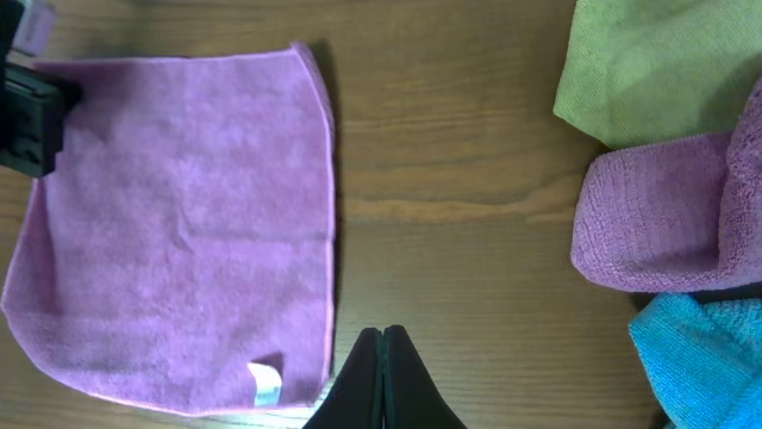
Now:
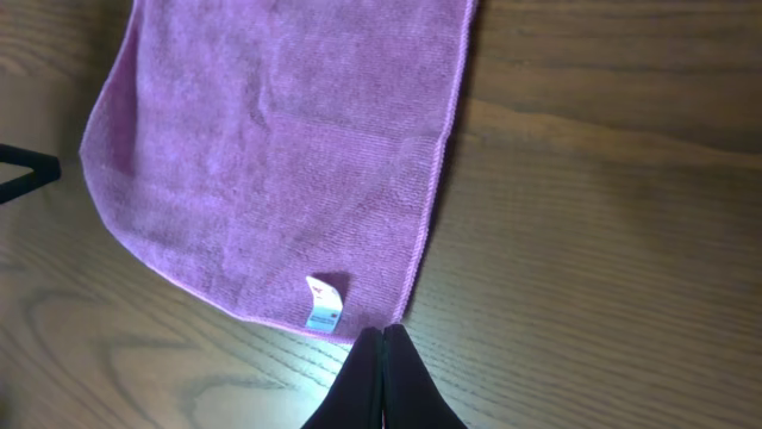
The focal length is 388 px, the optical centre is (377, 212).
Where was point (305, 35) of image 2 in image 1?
[209, 174]
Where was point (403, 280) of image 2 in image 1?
[323, 347]
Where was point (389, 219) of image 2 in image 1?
[304, 305]
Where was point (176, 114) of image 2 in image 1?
[99, 252]
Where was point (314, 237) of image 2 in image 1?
[248, 332]
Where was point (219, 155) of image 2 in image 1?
[149, 280]
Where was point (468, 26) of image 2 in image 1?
[331, 157]
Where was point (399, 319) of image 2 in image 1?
[326, 378]
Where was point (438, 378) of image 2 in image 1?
hidden
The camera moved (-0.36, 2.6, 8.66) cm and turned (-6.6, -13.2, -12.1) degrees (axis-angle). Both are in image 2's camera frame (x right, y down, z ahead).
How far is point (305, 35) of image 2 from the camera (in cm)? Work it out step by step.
Same point in image 1: (209, 174)
Lens distortion: small
Corrected for the turn = (209, 174) rotated by (6.6, 13.2, 12.1) degrees = (320, 108)
Disparity in y = 108 - 35 = 73 px
Pixels from centre = 108 - 212 = -104 px
Depth = (focal length * move down - pixels from centre * move ahead) / disparity = (388 * 2.6 - (-104) * 8.66) / 73 = (1008.8 - (-900.64)) / 73 = 1909.44 / 73 = 26.2 cm
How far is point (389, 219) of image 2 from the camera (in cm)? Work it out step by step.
Same point in image 1: (304, 305)
Lens distortion: small
Corrected for the turn = (304, 305) rotated by (6.6, 13.2, 12.1) degrees = (382, 250)
Disparity in y = 250 - 219 = 31 px
Pixels from centre = 250 - 212 = 38 px
Depth = (focal length * move down - pixels from centre * move ahead) / disparity = (388 * 2.6 - 38 * 8.66) / 31 = (1008.8 - 329.08) / 31 = 679.72 / 31 = 21.9 cm
